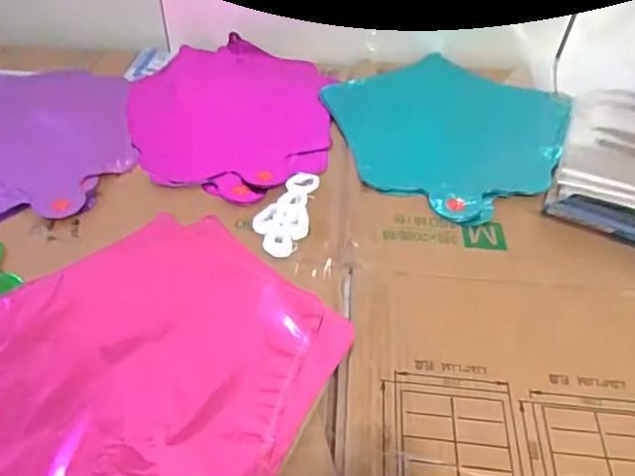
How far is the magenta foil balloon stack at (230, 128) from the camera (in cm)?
57.9
